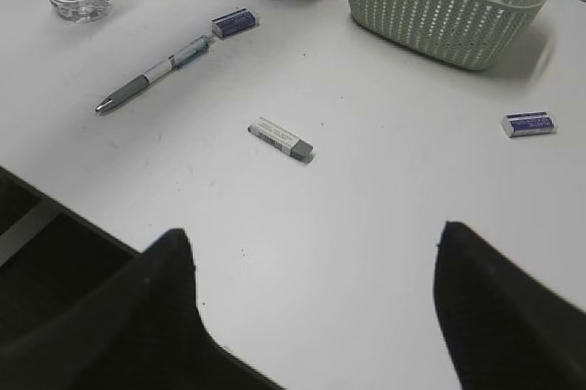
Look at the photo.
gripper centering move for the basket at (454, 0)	Right by 13.2 centimetres, then up by 2.0 centimetres.
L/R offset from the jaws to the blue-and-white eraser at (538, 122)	Right by 21.3 centimetres.
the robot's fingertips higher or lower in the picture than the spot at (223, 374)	Higher.
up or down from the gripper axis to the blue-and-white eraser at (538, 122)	Down.
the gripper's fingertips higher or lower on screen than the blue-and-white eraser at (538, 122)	Lower.
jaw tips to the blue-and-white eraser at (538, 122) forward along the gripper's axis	33.4 centimetres.
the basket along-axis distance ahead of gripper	37.5 centimetres.
